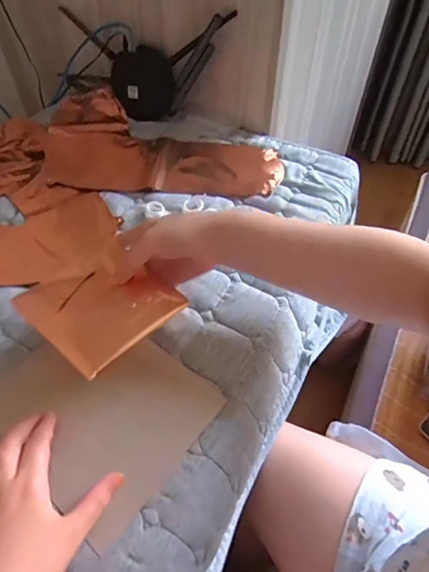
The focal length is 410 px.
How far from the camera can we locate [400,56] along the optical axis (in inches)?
51.88

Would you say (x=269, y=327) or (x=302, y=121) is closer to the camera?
(x=269, y=327)

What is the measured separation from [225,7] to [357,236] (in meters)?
0.416

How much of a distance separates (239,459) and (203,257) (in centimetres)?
20.3

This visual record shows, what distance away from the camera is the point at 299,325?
1.644 ft

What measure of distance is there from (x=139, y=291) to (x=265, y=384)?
0.167 m

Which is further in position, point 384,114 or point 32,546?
point 384,114

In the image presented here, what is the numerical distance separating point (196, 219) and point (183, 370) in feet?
0.513

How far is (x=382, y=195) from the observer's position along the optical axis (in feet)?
4.930

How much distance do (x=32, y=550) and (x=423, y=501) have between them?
1.545 feet

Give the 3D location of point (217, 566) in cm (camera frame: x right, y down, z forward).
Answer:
(0.3, 33.5, 49.1)

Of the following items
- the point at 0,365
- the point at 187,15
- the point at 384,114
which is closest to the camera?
the point at 0,365

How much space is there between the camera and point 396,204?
4.693ft

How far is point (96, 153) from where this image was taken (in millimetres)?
661

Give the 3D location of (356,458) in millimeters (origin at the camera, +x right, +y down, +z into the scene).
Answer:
(214, 260, 618)

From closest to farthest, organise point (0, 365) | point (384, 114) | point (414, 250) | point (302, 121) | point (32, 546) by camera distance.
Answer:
1. point (32, 546)
2. point (414, 250)
3. point (0, 365)
4. point (302, 121)
5. point (384, 114)

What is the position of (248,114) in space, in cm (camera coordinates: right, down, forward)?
(5.7, -28.2, 66.7)

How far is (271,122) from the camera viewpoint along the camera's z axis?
2.211 ft

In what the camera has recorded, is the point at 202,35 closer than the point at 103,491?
No

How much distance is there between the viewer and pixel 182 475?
1.191 ft

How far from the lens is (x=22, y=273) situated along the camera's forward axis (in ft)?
1.655

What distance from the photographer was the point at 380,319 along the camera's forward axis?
1.310 ft

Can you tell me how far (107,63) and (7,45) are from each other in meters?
0.302
